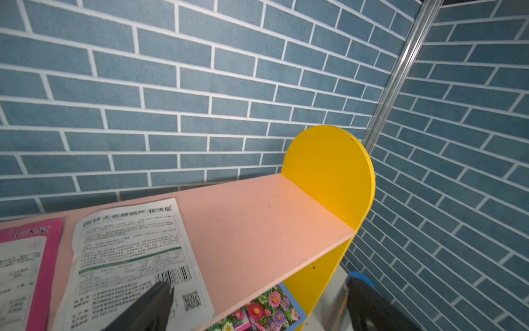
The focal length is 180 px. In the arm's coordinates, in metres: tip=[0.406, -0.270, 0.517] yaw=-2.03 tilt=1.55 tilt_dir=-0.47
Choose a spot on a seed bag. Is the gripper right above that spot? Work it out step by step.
Seed bag: at (134, 257)
Spot straight below the gripper: below the image
Gap right in the image ≈ -0.114 m
Gap up in the image ≈ 0.077 m
Image right, in the arm's axes = (cos(yaw), sin(yaw)) = (cos(-2.03), sin(-2.03)) = (-0.443, -0.896)
Image up, in the arm's axes = (-sin(yaw), cos(yaw)) = (0.896, -0.443)
Move = gap right * image right + gap up * image up = -0.114 * (-0.443, -0.896) + 0.077 * (0.896, -0.443) = (0.119, 0.068) m
New position = tip + move = (0.406, -0.270) + (0.119, 0.068) = (0.525, -0.202) m
Distance to move = sqrt(0.119^2 + 0.068^2) = 0.137 m
Lined up (within 0.02 m)? 0.137 >= 0.02, so no
